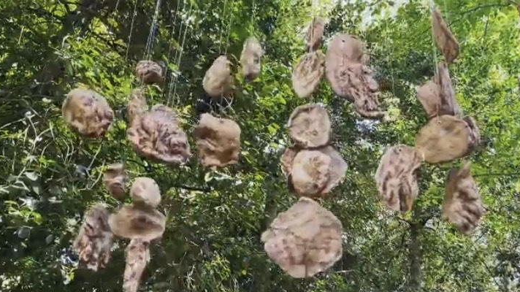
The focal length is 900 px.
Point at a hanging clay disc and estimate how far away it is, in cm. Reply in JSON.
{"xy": [304, 239], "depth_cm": 240.2}
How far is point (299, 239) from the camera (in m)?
2.40
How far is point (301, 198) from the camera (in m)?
2.46
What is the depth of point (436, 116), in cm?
250.2
